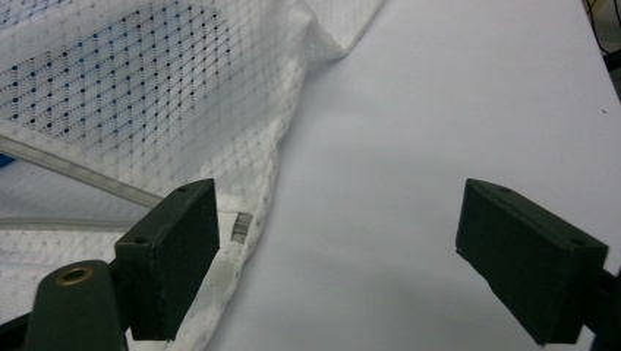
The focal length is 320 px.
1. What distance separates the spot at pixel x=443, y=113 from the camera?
7.1 inches from the camera.
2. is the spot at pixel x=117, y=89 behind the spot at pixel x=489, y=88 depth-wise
Nope.
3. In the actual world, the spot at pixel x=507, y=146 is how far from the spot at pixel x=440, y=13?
That's roughly 5.9 inches.
